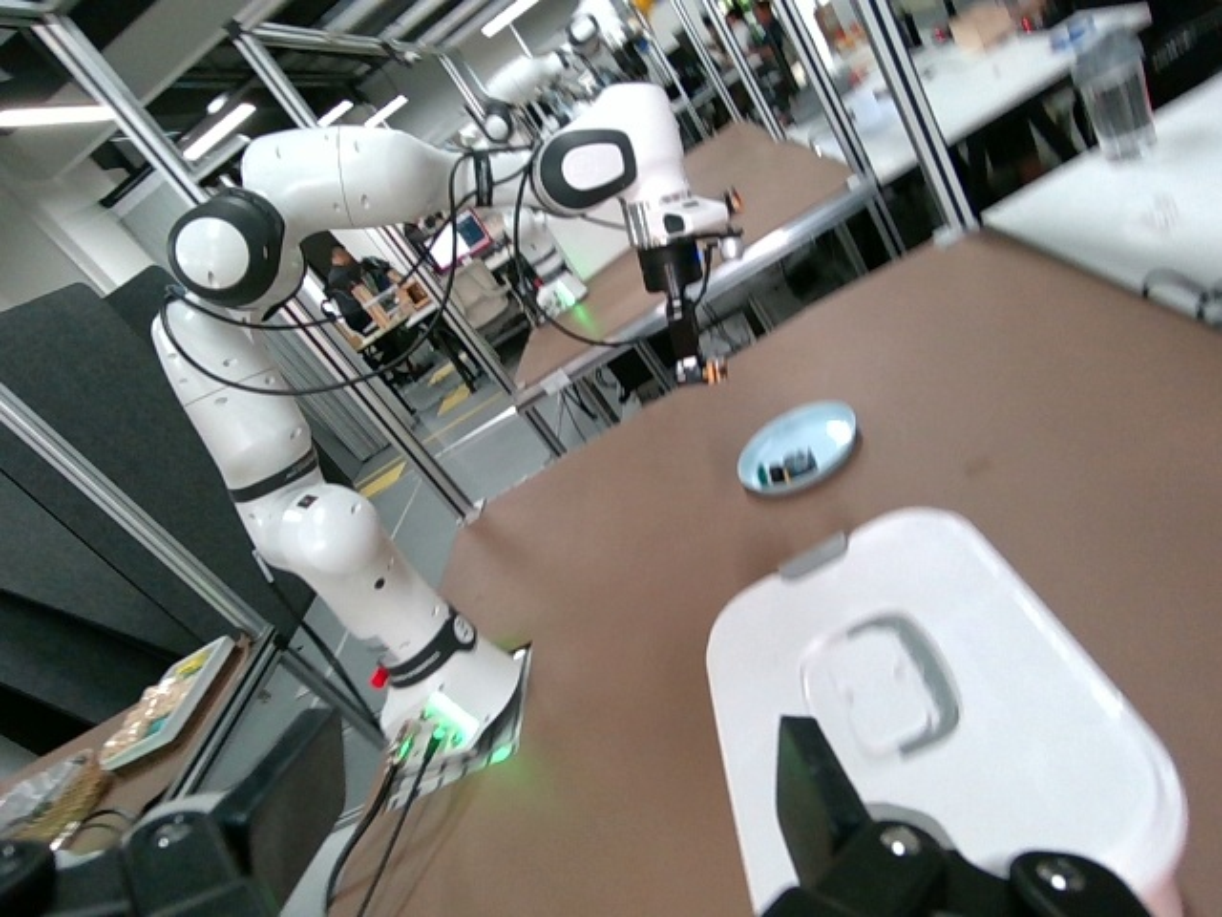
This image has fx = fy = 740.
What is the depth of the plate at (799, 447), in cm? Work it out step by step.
Physical size ≈ 18.5 cm
Edge pixels: (739, 479), (857, 420)
Size in the image = √((857 − 739)² + (479 − 420)²) = 132 px
Distance from the camera = focal length × physical size ÷ size in the image = 740 × 18.5 ÷ 132 = 103.7 cm
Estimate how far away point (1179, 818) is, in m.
0.355
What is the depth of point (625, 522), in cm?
121.0
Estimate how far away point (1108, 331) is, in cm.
90.4
